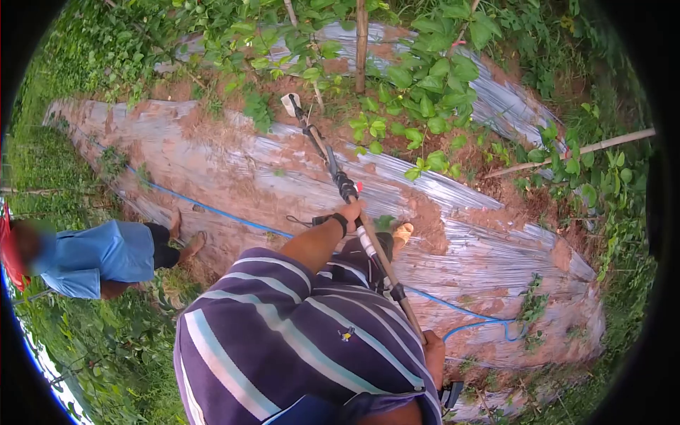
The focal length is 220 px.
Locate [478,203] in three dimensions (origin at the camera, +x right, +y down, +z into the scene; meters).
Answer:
(0.911, -0.008, 1.127)

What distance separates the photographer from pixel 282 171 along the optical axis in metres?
1.33

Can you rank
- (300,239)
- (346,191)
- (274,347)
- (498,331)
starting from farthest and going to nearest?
(498,331), (346,191), (300,239), (274,347)

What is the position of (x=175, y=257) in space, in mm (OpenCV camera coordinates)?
(-988, 335, 1100)

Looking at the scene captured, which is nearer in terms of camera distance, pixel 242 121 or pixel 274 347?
pixel 274 347

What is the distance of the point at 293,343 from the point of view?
163mm

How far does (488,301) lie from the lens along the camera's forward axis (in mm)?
1075

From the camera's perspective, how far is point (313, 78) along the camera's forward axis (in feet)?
2.70

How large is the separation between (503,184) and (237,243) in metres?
1.82

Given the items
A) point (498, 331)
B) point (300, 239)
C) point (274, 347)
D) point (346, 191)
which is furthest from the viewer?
point (498, 331)

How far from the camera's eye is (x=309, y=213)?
1.33 metres

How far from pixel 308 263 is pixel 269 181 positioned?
3.388 feet

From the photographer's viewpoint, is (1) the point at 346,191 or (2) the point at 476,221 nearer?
(1) the point at 346,191

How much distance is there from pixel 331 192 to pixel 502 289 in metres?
1.36

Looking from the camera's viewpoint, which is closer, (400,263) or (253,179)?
(400,263)

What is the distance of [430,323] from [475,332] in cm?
40.4

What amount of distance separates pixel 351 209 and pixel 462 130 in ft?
3.45

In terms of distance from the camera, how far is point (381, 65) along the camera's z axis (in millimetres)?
1103

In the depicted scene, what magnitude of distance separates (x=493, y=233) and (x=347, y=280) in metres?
1.17

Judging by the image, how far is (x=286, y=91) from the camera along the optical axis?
1293 millimetres

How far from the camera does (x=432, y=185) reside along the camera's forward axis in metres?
1.15

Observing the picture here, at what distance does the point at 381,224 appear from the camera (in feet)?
3.84

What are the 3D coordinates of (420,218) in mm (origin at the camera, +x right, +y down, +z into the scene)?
(520, 77, 1195)
